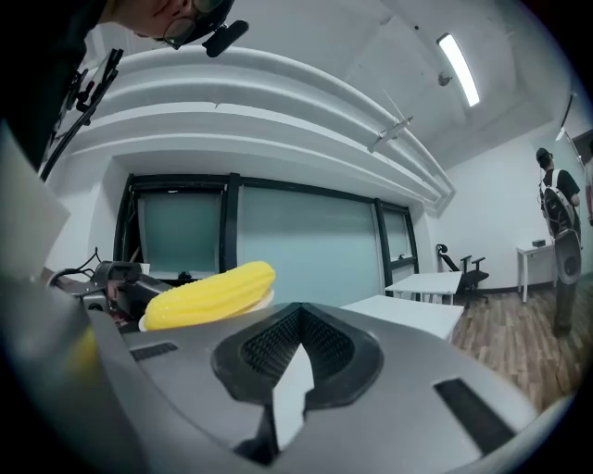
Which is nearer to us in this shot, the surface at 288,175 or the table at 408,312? It looks like the table at 408,312 is nearer.
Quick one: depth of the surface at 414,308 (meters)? Roughly 0.570 metres.
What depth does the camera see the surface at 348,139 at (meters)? I'd estimate 1.044 metres.
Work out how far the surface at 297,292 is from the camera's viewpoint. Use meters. The camera is 1.122 metres from the surface at 297,292.
